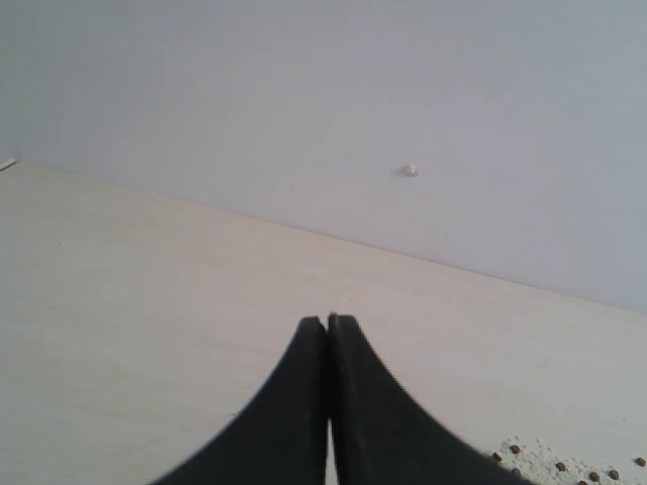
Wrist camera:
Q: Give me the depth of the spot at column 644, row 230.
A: ~71.6 centimetres
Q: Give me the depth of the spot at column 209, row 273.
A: ~54.7 centimetres
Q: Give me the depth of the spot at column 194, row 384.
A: ~39.8 centimetres
